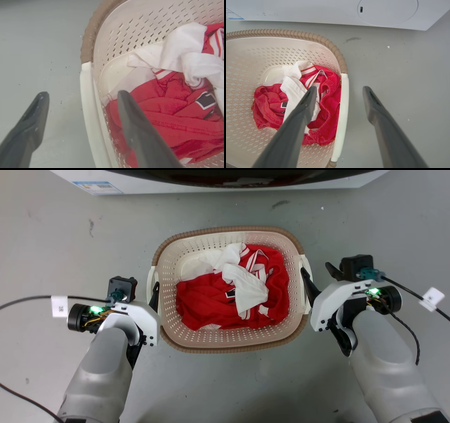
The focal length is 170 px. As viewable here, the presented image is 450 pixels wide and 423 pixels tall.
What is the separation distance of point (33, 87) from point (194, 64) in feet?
0.900

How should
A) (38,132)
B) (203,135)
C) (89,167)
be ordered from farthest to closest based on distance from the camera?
(89,167)
(203,135)
(38,132)

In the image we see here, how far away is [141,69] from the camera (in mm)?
320

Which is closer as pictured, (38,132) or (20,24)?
(38,132)

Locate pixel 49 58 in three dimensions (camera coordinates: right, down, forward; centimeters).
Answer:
(-12.2, -5.1, 32.7)

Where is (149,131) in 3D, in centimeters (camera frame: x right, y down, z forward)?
(1.6, 2.0, 7.6)

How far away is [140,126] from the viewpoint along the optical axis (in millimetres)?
79

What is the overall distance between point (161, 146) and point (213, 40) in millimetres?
278

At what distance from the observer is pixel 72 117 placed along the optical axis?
31.3 centimetres

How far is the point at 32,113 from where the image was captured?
0.085 metres

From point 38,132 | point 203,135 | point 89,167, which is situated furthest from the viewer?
point 89,167

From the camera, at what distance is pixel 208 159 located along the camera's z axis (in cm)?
29.0

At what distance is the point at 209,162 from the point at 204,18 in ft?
0.716

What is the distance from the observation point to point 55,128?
30.9 cm

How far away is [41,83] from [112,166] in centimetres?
23.4

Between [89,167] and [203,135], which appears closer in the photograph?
[203,135]

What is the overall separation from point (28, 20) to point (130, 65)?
0.222m

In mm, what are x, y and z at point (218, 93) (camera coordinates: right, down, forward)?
(148, 13, 263)

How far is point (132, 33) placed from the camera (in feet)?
0.833

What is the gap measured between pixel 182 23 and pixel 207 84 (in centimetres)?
10.0

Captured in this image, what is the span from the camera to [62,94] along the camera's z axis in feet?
1.045

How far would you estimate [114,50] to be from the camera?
0.875 ft
